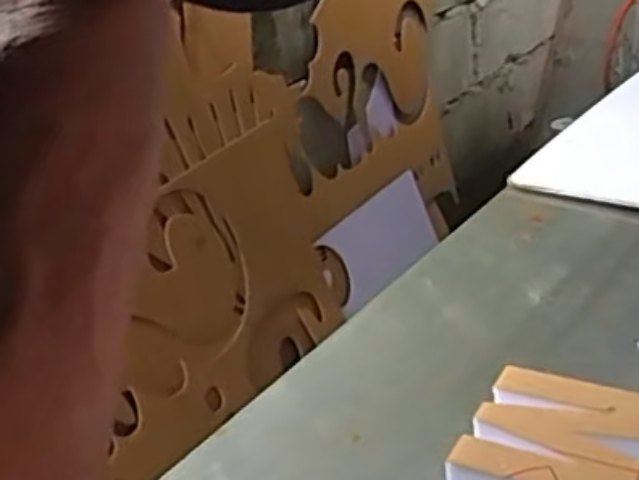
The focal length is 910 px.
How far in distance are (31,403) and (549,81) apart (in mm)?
2493

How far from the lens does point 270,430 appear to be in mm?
448

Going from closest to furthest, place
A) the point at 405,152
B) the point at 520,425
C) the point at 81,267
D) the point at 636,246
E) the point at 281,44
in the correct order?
1. the point at 81,267
2. the point at 520,425
3. the point at 636,246
4. the point at 281,44
5. the point at 405,152

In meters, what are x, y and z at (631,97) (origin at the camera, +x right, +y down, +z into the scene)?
(0.489, -0.222, 1.375)

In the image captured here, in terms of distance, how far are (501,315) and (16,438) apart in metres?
0.310

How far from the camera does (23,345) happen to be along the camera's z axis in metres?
0.279

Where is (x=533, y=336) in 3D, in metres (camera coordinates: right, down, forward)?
(0.119, 0.054, 0.498)

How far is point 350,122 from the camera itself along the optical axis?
168.8 centimetres

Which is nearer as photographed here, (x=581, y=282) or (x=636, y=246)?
(x=581, y=282)

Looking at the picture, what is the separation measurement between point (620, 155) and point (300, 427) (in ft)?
3.470

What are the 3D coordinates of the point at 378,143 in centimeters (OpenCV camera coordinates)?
(12.1, -19.8, 184.0)

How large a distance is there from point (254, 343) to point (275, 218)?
212 mm

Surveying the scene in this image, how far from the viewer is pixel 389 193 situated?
1.835 m

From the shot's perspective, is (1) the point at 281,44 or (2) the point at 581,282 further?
(1) the point at 281,44

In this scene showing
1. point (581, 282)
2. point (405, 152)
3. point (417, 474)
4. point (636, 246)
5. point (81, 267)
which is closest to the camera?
point (81, 267)

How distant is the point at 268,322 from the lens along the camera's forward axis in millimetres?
1510

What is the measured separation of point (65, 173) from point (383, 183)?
156.2 centimetres

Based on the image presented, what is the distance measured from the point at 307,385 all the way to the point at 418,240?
1.414 metres

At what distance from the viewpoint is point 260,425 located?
17.76 inches

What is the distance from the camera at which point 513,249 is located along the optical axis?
0.590 meters

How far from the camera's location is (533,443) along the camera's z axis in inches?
14.12

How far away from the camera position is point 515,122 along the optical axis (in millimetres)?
2358
